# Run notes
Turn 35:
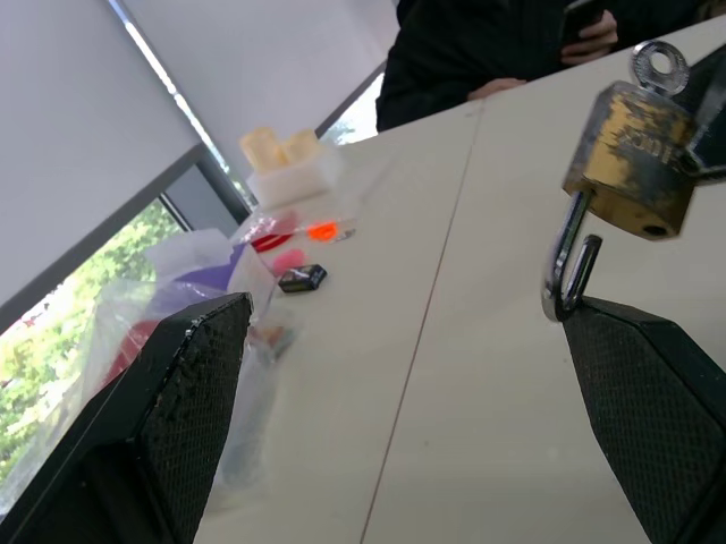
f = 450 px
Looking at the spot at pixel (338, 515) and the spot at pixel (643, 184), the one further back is the spot at pixel (338, 515).
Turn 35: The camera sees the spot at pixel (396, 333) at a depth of 35.6 cm.
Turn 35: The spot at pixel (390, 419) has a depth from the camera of 29.4 cm.
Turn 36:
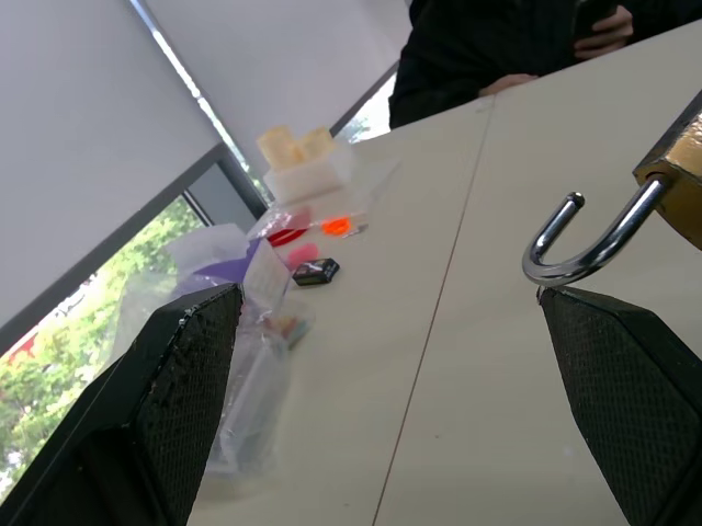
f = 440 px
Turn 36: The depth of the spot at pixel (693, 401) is 5.8 cm.
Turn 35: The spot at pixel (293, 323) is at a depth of 42.9 cm.
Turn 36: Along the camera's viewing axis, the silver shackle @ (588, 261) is 10.1 cm out.
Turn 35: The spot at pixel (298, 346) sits 39.8 cm from the camera.
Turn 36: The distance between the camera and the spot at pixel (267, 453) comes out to 31.4 cm.
